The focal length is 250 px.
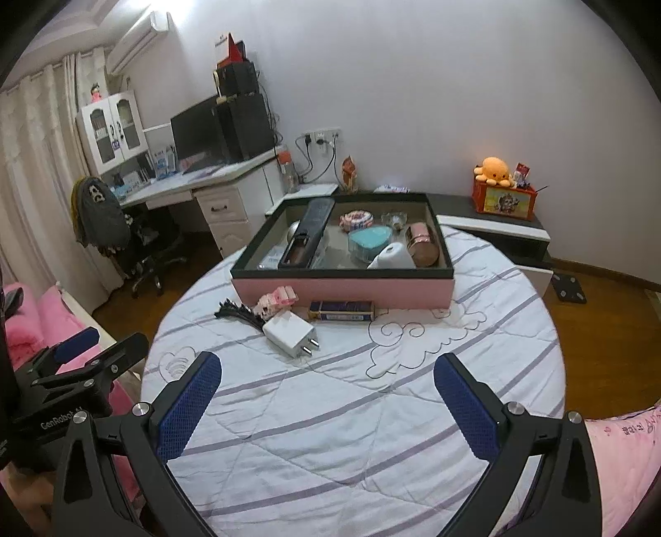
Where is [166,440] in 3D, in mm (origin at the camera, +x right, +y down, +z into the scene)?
(-51, 51, 58)

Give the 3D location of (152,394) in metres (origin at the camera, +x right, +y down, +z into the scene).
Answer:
(-0.223, 0.142, 0.248)

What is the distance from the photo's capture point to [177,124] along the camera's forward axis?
1323 millimetres

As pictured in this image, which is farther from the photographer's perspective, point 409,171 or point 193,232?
point 193,232

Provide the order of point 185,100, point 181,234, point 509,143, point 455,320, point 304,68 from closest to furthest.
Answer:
point 455,320
point 509,143
point 304,68
point 185,100
point 181,234

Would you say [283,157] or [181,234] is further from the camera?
[181,234]

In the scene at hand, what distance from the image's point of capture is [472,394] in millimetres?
73

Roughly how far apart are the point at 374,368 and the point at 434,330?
8.4 cm

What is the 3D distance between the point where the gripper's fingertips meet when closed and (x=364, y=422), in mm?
121

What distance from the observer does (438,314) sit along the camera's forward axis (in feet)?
0.933

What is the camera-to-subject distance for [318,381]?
0.247 m

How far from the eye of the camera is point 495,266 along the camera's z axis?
0.324 m

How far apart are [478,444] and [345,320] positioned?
0.246m

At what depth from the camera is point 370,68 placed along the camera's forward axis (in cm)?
96.1

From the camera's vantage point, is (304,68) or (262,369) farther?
(304,68)

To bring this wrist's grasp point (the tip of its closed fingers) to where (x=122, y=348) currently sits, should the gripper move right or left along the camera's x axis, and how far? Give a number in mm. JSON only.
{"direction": "left", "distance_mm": 131}

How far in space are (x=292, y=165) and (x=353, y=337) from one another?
1375mm

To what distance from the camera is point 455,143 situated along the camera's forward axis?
42.61 inches

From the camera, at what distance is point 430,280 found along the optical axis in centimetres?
27.0

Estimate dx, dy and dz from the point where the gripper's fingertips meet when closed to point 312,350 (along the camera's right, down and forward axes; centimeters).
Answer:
(-1.6, 3.9, 15.0)

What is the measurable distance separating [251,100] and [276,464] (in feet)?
4.989

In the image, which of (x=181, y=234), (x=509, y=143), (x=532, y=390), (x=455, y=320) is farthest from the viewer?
(x=181, y=234)

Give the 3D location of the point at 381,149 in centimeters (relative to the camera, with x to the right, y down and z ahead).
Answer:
(31.0, -74.6, 126.3)

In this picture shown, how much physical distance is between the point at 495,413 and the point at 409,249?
299 mm

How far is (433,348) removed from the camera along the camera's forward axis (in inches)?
9.86

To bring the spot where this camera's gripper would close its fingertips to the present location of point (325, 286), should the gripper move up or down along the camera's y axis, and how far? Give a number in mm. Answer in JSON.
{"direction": "up", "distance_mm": 32}

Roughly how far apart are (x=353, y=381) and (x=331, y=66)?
4.858ft
